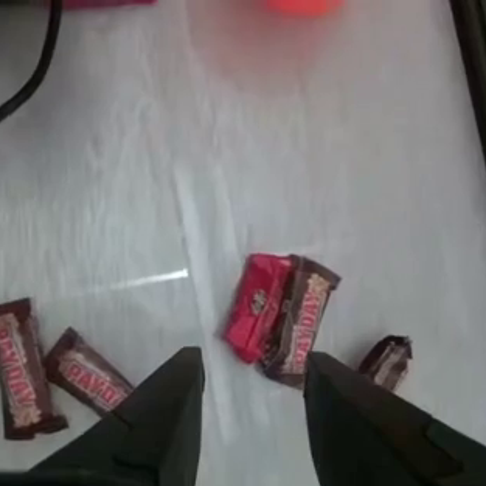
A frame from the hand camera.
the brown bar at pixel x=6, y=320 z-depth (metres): 0.343
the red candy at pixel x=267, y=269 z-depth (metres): 0.377
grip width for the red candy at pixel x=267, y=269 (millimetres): 31
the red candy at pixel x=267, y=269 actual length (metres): 0.080
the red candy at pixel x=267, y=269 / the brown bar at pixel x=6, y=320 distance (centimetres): 18.9
